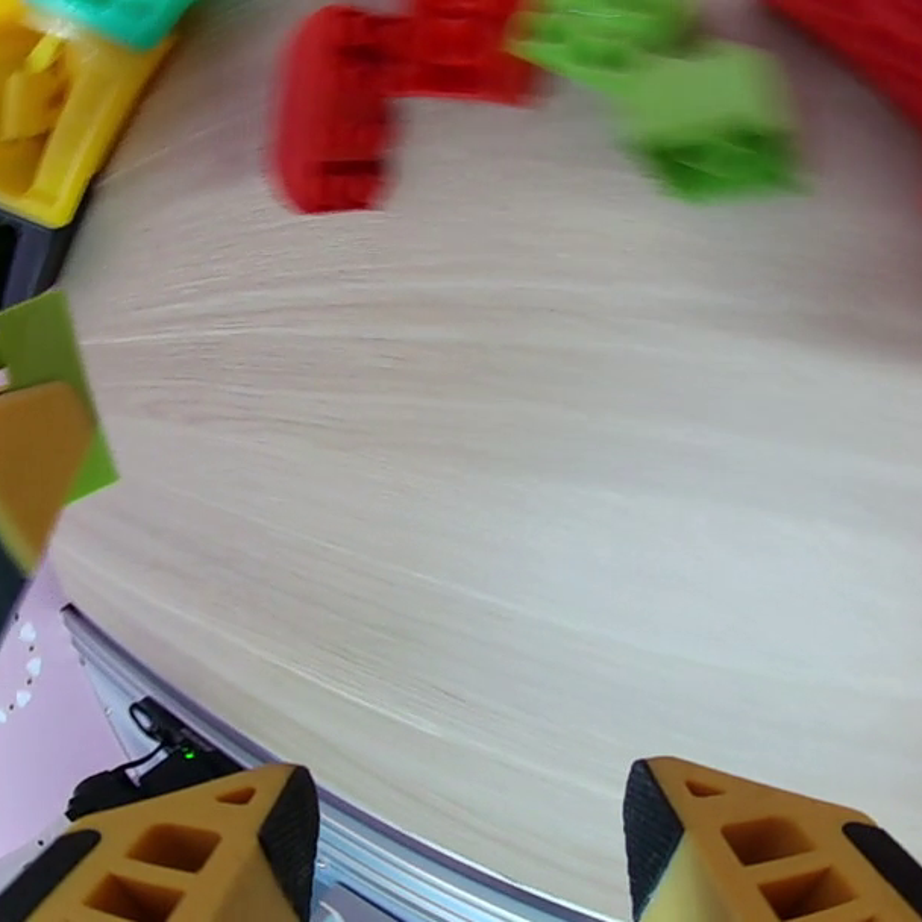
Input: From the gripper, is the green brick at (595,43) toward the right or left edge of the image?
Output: right
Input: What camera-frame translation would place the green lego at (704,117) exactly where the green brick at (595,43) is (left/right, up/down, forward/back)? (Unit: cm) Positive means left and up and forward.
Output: +1.5, +2.9, +1.6
